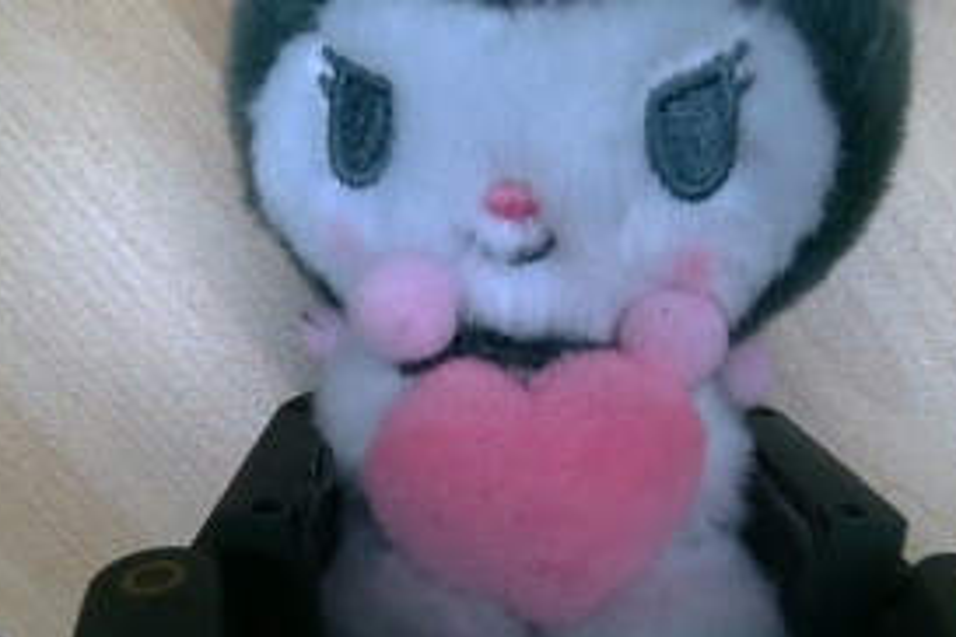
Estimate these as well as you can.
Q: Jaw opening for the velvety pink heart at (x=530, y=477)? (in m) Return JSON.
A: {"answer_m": 0.027}
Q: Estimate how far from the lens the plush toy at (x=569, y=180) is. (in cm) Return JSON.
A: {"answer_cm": 6.5}
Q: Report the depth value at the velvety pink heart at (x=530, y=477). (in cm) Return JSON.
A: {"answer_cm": 6.5}
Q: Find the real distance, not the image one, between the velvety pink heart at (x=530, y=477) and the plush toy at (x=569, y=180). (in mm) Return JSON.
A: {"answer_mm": 26}
